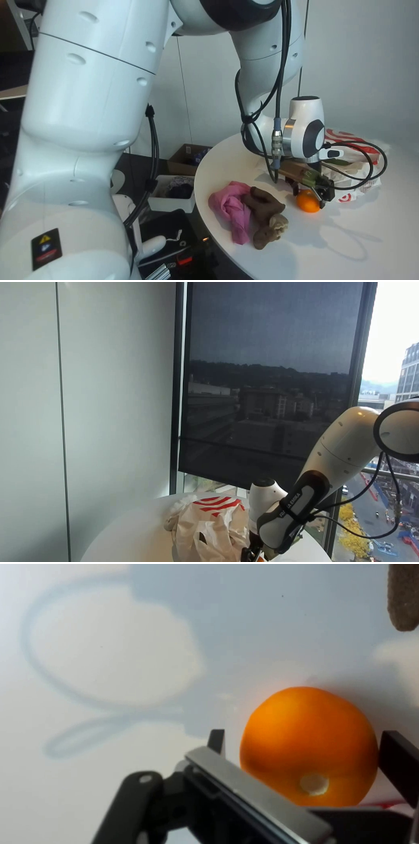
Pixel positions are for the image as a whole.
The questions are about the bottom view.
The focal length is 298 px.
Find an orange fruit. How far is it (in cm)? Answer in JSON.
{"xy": [309, 726], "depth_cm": 15.0}
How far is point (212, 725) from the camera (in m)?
0.20
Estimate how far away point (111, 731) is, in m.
0.21
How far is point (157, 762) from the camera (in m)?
0.22
